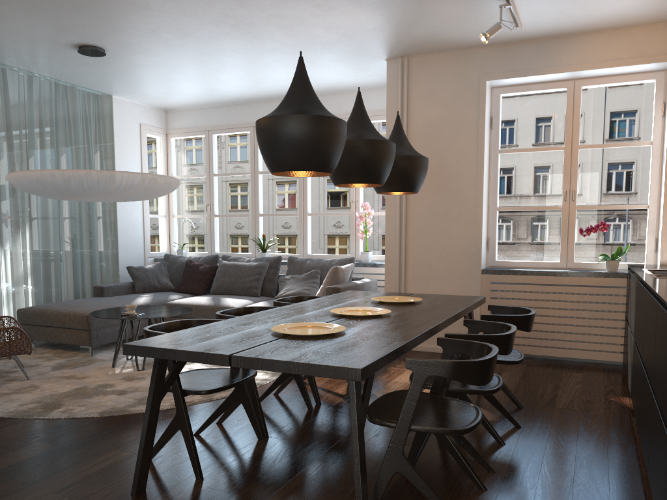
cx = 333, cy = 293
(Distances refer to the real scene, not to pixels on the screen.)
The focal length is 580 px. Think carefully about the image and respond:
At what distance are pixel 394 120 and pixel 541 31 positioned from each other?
1.46m

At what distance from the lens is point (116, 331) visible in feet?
18.3

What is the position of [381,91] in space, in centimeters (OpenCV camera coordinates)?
(54, -228, 651)

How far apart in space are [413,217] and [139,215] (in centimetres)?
377

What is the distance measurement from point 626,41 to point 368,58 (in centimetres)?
220

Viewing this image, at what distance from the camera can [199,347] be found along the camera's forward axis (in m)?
2.35

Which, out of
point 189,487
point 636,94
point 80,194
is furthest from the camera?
point 636,94

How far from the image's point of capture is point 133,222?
7301mm

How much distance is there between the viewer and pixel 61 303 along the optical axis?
19.2 ft

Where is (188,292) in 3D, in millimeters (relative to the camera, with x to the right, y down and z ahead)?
(-1692, -8, 6724)

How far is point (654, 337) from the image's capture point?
8.41 feet

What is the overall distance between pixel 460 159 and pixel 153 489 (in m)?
3.96

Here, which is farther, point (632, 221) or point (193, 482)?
point (632, 221)

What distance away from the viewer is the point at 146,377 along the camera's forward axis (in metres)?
4.53

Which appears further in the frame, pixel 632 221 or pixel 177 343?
pixel 632 221

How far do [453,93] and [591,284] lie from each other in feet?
6.89

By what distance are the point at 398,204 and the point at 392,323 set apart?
2767 millimetres

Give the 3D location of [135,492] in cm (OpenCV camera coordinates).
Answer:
(-87, 87, 252)

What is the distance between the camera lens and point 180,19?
14.6 feet

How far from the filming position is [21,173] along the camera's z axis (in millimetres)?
4650

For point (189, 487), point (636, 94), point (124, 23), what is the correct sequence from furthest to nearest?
point (636, 94) > point (124, 23) > point (189, 487)

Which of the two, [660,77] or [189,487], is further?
[660,77]

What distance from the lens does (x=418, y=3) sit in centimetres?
414
